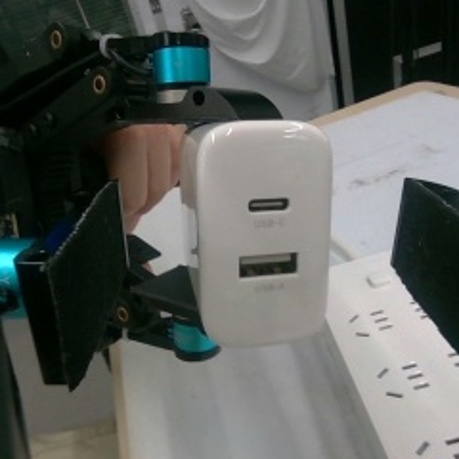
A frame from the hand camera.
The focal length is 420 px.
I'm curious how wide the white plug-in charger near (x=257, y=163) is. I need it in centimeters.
3.0
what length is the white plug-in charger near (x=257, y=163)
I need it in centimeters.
5.0
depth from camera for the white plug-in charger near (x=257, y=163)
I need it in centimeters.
8.3
